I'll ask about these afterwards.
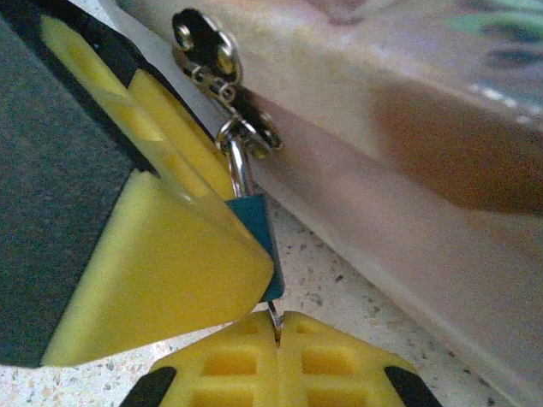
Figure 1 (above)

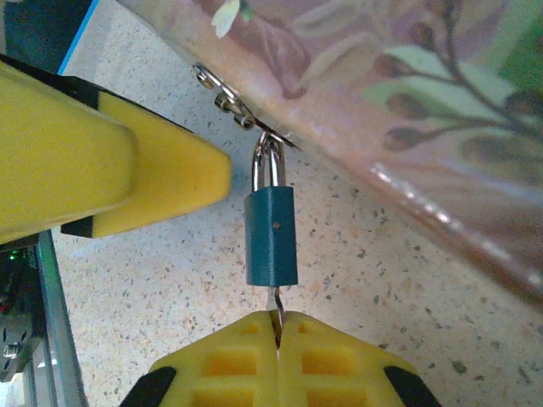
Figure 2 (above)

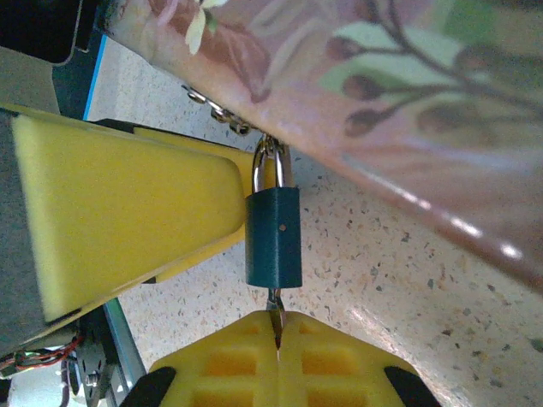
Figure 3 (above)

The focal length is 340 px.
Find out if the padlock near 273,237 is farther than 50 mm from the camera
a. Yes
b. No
a. Yes
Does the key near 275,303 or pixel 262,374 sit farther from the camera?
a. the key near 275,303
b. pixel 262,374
a. the key near 275,303
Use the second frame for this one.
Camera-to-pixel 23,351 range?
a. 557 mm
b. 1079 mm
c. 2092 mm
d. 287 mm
d. 287 mm
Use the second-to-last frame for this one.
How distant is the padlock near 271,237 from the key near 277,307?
20 mm
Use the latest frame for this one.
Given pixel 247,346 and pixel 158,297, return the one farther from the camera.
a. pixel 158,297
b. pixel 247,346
a. pixel 158,297
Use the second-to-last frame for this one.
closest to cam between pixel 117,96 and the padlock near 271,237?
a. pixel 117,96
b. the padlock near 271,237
b. the padlock near 271,237
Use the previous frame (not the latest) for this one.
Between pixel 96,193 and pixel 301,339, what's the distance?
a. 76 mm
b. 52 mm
b. 52 mm
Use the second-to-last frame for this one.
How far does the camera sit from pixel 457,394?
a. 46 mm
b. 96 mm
b. 96 mm
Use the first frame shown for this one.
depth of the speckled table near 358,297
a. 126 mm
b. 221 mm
a. 126 mm
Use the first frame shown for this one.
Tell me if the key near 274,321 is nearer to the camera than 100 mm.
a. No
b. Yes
b. Yes
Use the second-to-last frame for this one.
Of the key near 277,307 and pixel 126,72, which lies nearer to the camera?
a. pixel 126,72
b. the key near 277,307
b. the key near 277,307
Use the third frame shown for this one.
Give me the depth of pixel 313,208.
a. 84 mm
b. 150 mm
b. 150 mm
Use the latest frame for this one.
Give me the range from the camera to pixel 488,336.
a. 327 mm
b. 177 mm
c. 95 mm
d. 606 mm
c. 95 mm
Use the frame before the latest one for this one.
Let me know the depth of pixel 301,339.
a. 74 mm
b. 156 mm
a. 74 mm
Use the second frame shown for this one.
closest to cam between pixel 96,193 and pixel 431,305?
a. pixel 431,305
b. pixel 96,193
b. pixel 96,193
